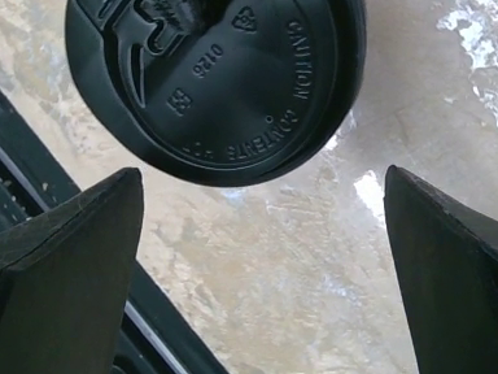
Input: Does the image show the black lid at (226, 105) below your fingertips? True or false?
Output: False.
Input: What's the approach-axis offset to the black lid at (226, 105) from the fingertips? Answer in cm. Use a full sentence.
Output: The approach depth from the fingertips to the black lid at (226, 105) is about 1.1 cm.
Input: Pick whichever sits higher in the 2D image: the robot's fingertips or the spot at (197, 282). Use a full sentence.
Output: In the 2D image, the robot's fingertips appear higher than the spot at (197, 282).
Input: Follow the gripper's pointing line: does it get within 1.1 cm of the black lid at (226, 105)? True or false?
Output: false
